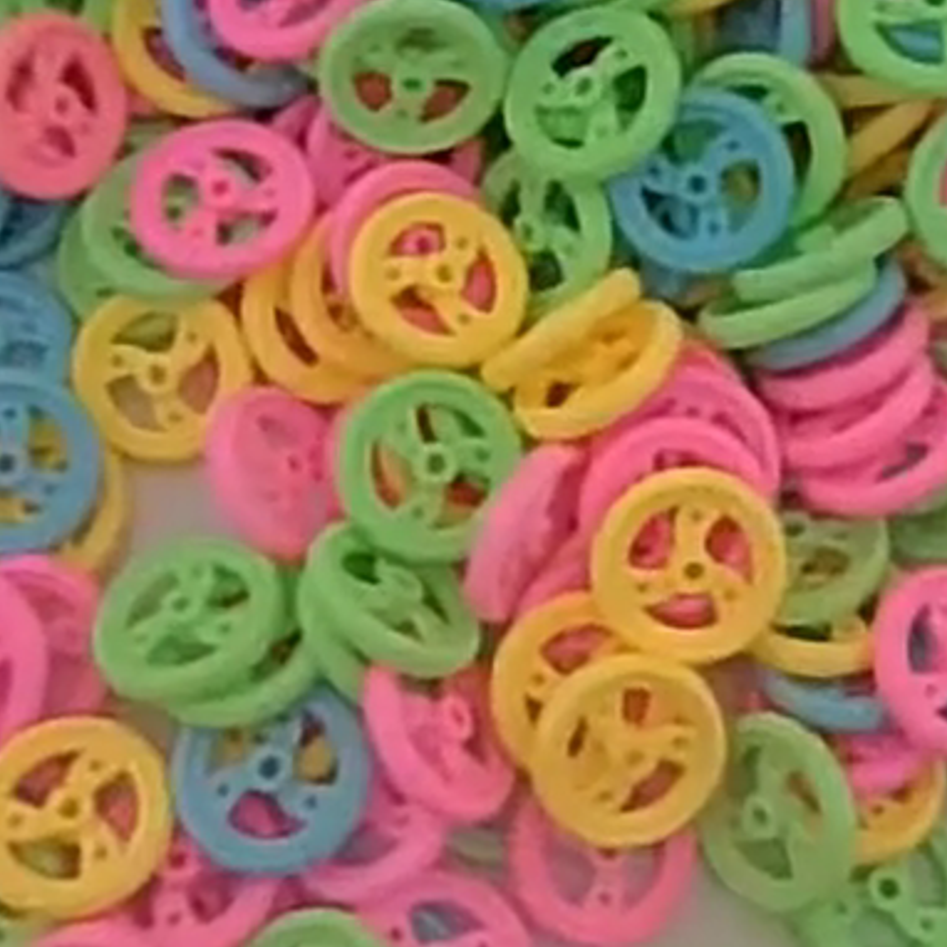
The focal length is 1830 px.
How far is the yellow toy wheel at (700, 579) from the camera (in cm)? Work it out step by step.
Edge pixels: (587, 567), (788, 567)
Actual size ≈ 3.1 cm
Size in the image = 788 - 587 = 201 px
Distance from the camera = focal length * actual size / size in the image = 1830 * 3.1 / 201 = 28.2 cm
